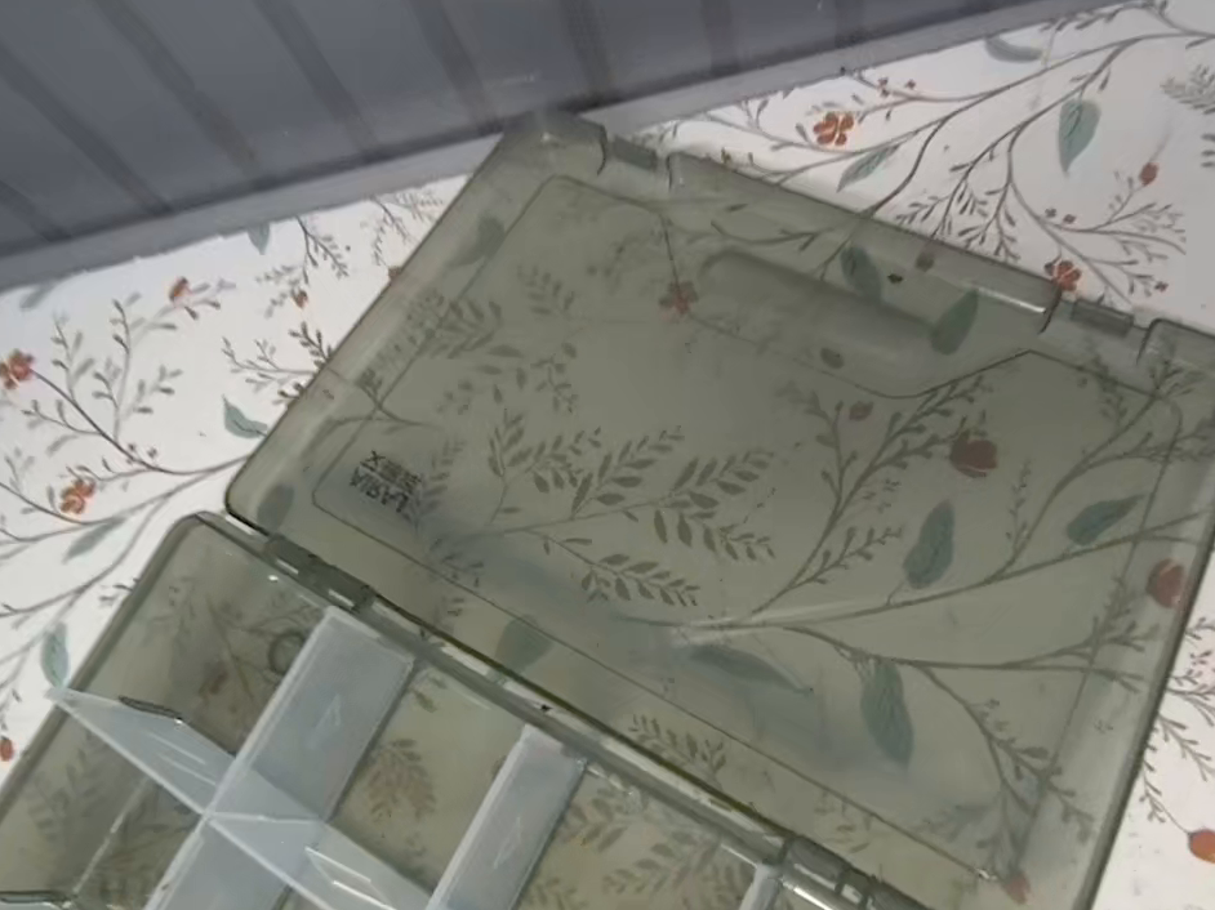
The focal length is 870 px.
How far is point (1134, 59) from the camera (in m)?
0.342
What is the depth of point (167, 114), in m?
0.379
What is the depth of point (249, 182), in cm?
41.7
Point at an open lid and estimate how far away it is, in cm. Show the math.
Position in the image: (742, 444)
Edges: (415, 252), (1166, 677)
Apparent size = sqrt((1166 - 415)^2 + (677 - 252)^2) = 863 px
Real size: about 32.5 cm
Distance = focal length * real size / apparent size = 870 * 32.5 / 863 = 32.8 cm
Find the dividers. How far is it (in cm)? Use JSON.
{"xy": [325, 712], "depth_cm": 27.4}
